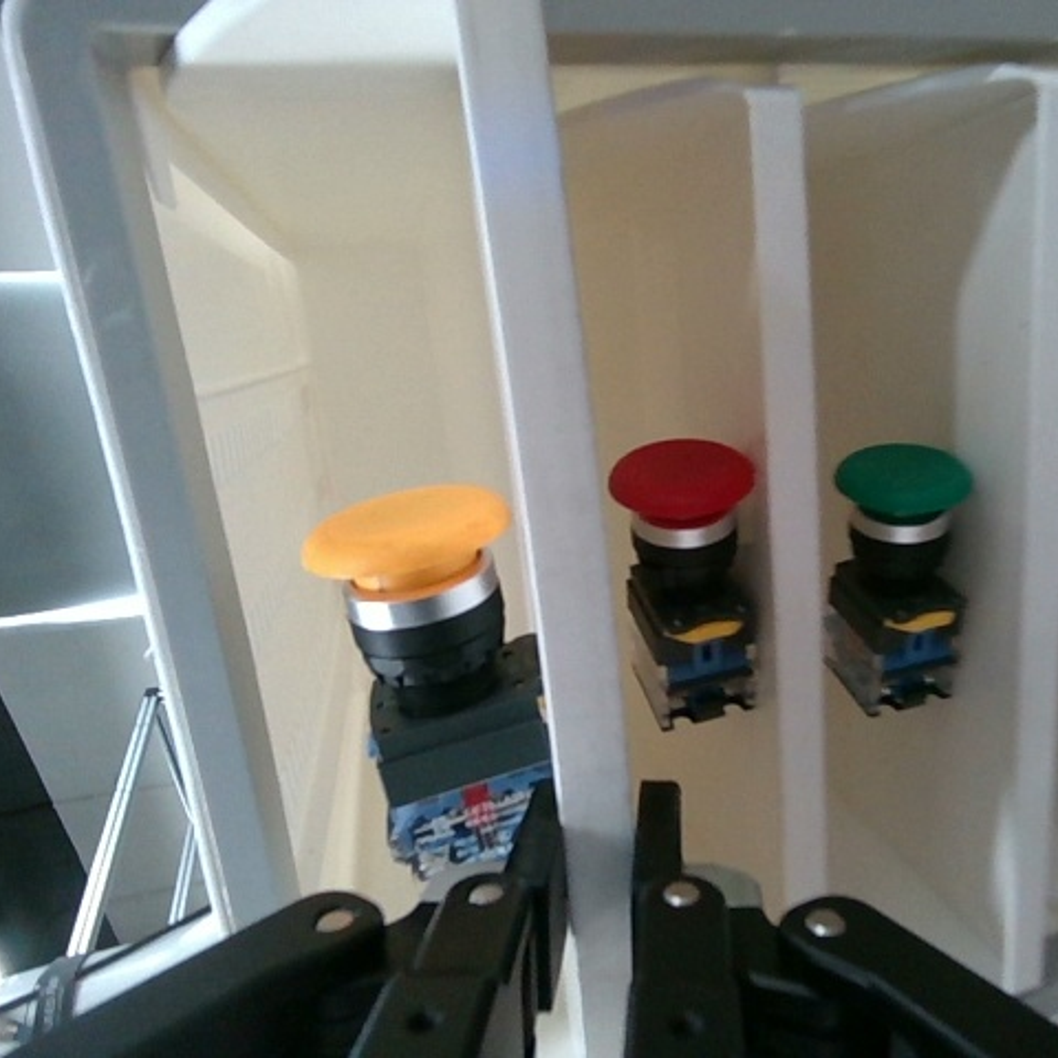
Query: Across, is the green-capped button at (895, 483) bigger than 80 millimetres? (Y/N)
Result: N
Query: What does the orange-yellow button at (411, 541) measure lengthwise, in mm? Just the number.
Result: 48
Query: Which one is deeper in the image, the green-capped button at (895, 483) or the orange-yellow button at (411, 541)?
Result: green-capped button
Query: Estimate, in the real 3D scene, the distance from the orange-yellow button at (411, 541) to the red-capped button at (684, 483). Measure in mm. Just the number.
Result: 70
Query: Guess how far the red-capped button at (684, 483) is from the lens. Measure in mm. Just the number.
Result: 221
